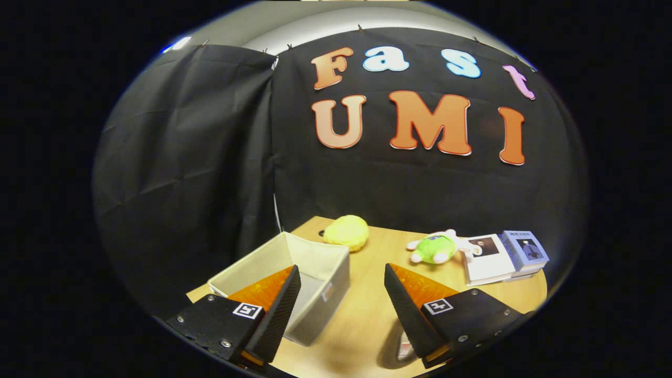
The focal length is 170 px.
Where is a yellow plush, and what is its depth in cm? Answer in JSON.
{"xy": [346, 232], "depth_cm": 57.4}
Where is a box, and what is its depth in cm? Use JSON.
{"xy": [321, 259], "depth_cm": 40.9}
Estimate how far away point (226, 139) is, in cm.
71.5
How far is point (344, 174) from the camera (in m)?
0.886
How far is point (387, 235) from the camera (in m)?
0.694
